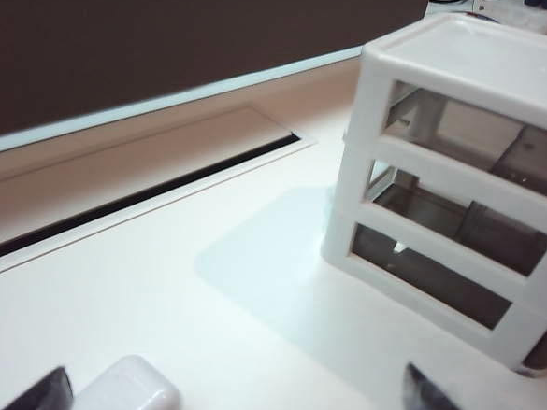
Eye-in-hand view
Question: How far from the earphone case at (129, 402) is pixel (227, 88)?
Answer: Around 416 mm.

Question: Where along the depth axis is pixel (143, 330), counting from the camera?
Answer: Around 262 mm.

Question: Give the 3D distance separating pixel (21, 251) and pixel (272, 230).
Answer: Around 183 mm.

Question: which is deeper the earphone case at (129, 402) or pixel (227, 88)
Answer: Pixel (227, 88).

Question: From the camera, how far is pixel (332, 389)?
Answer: Around 241 mm.

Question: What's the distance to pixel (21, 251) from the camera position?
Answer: Around 303 mm.

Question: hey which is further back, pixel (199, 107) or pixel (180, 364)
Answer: Pixel (199, 107).

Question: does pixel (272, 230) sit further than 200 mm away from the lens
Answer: Yep.

